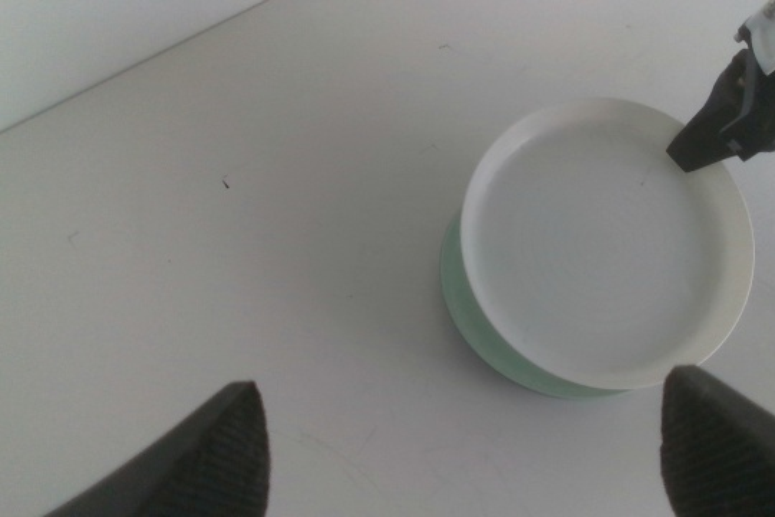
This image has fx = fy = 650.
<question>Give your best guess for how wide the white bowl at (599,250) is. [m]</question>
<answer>0.178m</answer>
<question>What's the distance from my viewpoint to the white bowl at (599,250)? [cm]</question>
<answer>41.5cm</answer>
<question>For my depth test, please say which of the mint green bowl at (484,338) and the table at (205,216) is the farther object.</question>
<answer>the table</answer>
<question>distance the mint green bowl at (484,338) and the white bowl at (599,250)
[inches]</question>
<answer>3.7in</answer>
